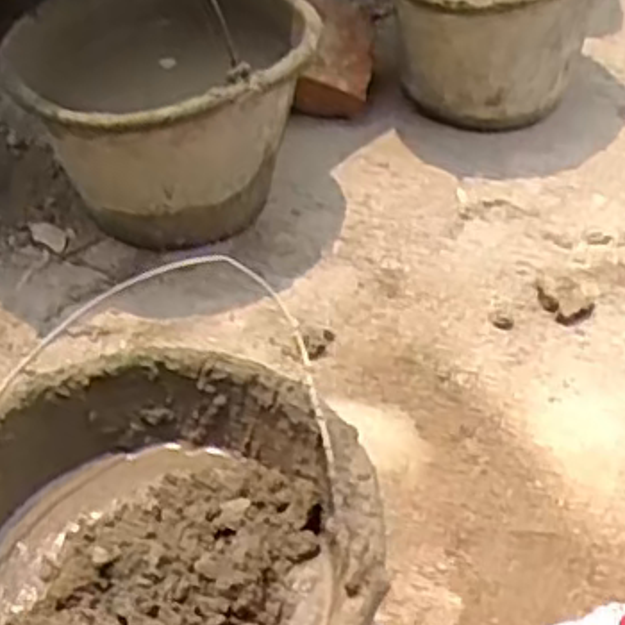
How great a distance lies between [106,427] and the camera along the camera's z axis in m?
0.589

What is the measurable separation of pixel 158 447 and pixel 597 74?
747mm

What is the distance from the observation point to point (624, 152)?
1.029 meters

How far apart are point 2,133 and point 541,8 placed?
52.3 centimetres

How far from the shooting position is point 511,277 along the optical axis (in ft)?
2.834

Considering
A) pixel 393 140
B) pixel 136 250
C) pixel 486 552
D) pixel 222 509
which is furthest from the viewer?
pixel 393 140

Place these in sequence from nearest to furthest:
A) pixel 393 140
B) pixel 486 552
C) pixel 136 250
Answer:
pixel 486 552 < pixel 136 250 < pixel 393 140

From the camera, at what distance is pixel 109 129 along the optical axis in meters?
0.758

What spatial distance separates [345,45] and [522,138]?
199 mm

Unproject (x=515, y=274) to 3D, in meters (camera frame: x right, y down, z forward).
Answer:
(0.172, -0.032, 0.869)

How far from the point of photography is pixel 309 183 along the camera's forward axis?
978 mm

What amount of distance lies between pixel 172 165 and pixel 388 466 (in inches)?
11.47

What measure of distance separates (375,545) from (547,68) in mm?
654

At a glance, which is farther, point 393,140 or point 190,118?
point 393,140

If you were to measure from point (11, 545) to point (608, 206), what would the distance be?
0.639 metres

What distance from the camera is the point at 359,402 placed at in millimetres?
765

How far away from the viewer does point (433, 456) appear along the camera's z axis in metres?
0.726

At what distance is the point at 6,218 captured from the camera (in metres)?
0.912

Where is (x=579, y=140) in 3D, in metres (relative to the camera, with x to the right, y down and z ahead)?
(0.267, -0.172, 1.035)

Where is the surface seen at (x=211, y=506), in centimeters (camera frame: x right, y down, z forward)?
(-5.6, 10.7, 55.8)

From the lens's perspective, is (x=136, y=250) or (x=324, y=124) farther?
(x=324, y=124)

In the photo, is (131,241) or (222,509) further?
(131,241)

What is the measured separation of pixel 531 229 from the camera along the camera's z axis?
92.0 centimetres
